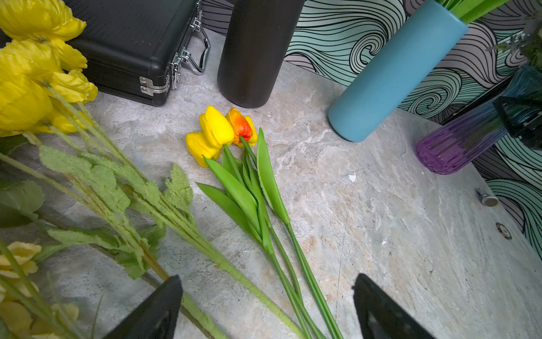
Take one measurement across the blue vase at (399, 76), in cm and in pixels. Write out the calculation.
True size ≈ 8.3 cm
Endpoints: (376, 55), (413, 89)
Size in pixels = √((413 - 376)² + (89 - 55)²) = 50 px
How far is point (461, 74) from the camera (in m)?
0.602
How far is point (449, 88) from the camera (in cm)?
63.8
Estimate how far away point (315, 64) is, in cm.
55.0
